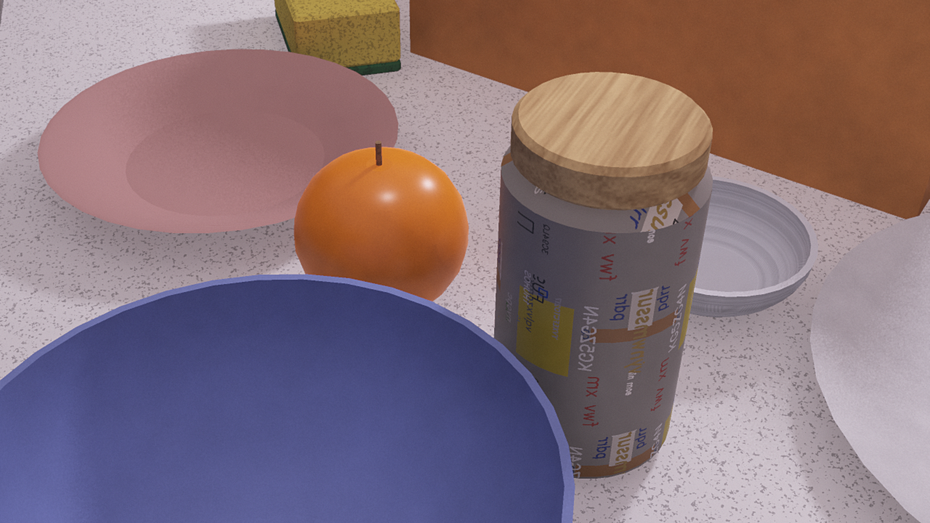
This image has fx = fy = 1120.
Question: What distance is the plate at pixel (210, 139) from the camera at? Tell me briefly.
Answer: 57.6 cm from the camera.

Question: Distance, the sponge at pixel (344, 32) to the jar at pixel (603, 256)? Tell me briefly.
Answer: I'd say 33.1 cm.

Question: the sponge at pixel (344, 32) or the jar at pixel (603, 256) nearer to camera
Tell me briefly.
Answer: The closer one is the jar.

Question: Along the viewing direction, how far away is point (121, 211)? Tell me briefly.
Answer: It's roughly 50.4 cm from the lens.

